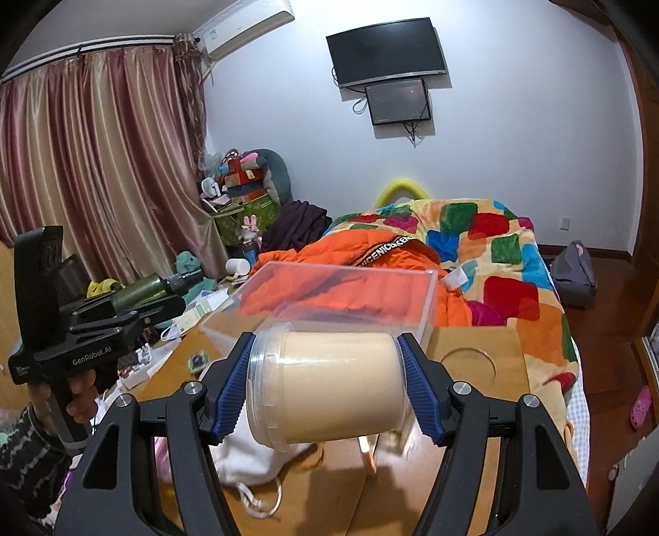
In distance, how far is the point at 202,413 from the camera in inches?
2.54

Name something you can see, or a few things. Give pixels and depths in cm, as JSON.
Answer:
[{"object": "cream jar", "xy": [327, 391], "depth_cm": 9.3}]

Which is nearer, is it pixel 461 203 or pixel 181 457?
pixel 181 457

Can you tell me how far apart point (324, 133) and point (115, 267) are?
69.26 inches

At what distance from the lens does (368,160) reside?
5.444 ft

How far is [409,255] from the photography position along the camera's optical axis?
476 mm

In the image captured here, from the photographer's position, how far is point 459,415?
0.062 meters

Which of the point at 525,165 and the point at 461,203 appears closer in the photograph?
the point at 461,203

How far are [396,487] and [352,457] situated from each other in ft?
0.171

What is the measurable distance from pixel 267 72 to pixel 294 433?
2218 mm

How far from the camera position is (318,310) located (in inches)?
15.12

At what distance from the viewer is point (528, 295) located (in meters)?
0.458

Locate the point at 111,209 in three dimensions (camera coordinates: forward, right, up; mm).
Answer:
(1254, -1472, 447)

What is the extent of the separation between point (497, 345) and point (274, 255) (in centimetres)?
49.6

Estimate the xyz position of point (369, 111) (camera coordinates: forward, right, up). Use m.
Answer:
(1.401, 0.294, 1.062)

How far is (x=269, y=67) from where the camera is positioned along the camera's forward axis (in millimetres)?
1476

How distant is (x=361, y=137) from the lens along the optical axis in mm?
1583

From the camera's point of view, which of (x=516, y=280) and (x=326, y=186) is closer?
(x=516, y=280)
